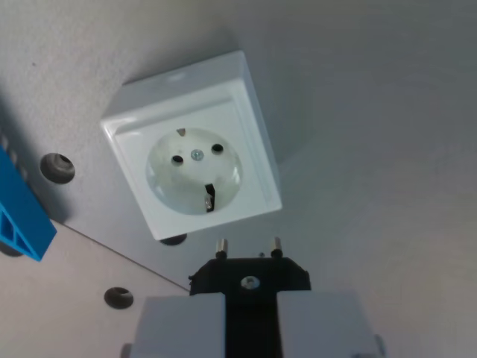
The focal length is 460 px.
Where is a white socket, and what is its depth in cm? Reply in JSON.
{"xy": [184, 130], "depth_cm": 18.3}
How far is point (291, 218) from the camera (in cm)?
25.4
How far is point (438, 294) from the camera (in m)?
0.28
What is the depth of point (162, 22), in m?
0.21
